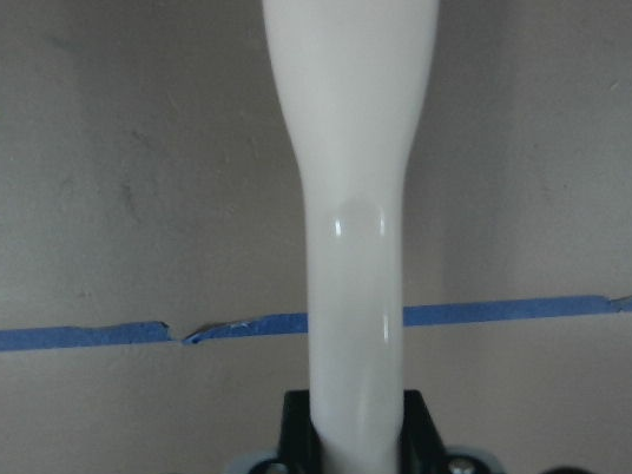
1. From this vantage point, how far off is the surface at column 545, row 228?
22.5 centimetres
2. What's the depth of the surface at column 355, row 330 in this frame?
12.8 centimetres
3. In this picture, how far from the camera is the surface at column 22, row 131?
19.0 centimetres
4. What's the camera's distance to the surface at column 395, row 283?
13.1 centimetres
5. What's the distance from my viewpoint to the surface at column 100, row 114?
19.1 centimetres
